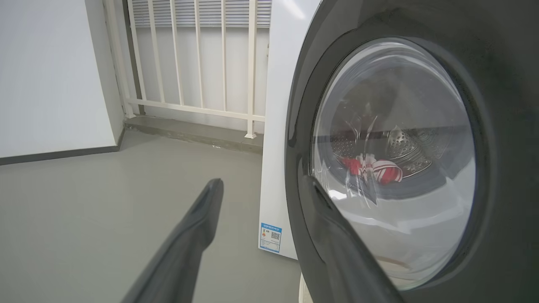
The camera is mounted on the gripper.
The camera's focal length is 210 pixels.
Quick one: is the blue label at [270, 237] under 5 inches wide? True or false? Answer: true
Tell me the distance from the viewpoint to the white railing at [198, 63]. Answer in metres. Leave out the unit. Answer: 1.200
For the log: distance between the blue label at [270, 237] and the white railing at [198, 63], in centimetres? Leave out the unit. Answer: 105.3
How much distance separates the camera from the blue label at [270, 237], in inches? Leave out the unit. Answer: 23.2
